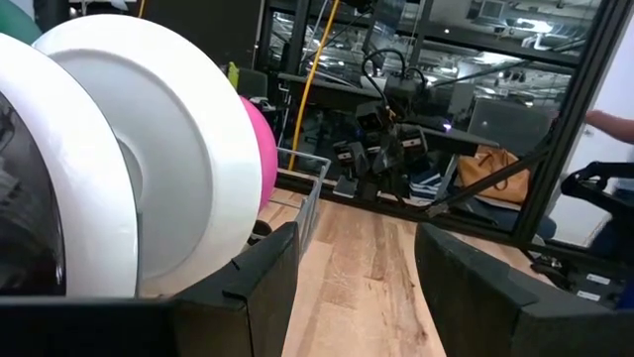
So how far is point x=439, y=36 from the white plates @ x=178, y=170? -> 335.8 cm.
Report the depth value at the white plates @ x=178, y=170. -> 22.4 cm.
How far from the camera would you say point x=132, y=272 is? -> 13.2 cm.
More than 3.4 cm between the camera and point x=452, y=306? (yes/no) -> Yes.
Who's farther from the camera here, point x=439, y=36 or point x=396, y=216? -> Point x=439, y=36.
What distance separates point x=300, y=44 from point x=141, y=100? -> 97.0 cm.
